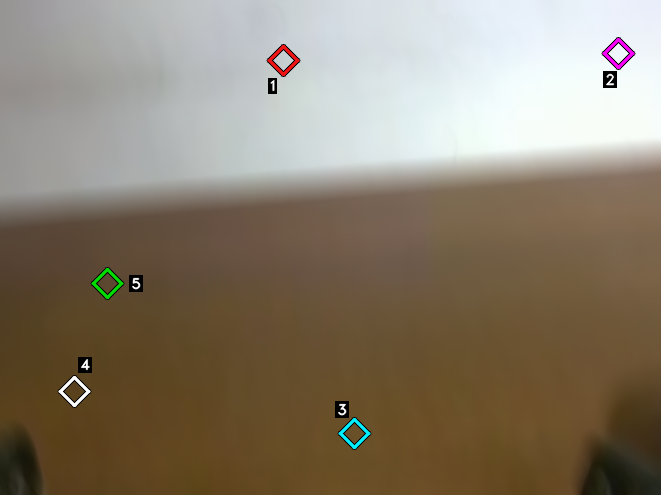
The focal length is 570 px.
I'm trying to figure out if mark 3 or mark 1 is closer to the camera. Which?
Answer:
mark 3
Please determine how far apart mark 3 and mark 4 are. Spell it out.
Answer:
seven inches
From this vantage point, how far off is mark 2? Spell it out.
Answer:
twenty-two inches
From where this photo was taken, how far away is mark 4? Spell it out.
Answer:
fourteen inches
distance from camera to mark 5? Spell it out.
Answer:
nineteen inches
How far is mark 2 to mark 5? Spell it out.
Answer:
twenty-one inches
